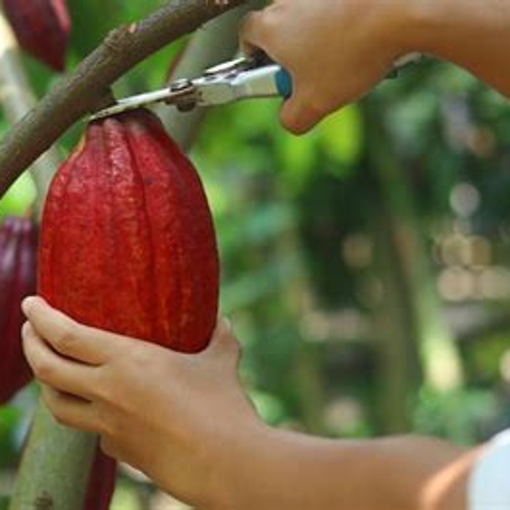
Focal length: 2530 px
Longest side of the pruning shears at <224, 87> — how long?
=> 0.18 metres
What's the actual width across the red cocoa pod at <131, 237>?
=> 0.10 metres
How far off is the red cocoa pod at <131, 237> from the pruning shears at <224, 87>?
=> 0.10 metres
